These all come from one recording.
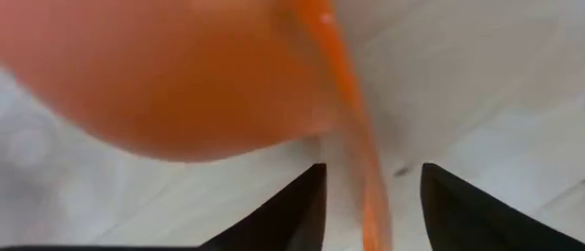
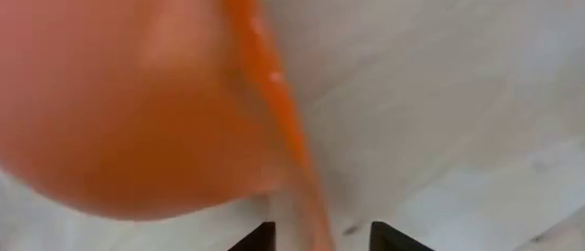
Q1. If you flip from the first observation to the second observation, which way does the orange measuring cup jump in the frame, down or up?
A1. down

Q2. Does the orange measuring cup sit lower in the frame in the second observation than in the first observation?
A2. yes

